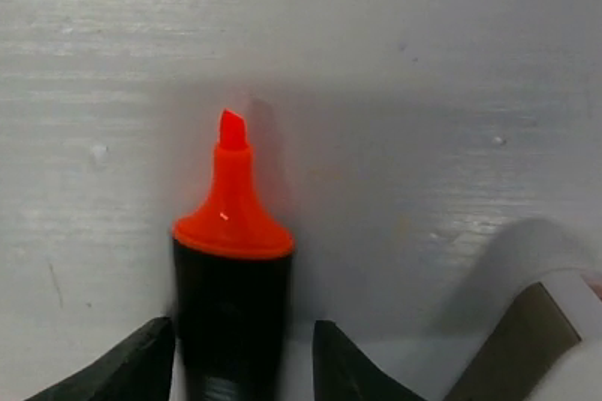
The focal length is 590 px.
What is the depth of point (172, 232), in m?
0.129
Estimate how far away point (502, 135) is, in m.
0.123
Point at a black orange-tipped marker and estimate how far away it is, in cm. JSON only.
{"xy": [231, 249], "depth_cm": 12.1}
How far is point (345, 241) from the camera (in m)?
0.137
